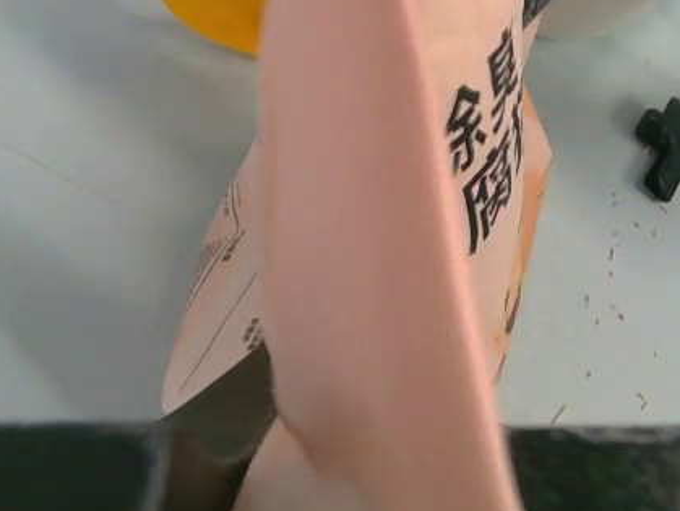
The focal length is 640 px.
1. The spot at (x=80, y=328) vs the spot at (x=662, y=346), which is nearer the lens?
The spot at (x=80, y=328).
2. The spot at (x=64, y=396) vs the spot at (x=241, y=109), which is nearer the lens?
The spot at (x=64, y=396).
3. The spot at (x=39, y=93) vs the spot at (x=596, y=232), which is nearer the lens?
The spot at (x=39, y=93).
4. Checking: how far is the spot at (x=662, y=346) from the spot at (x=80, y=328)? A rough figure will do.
32 cm.
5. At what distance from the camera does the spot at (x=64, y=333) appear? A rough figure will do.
28 cm.
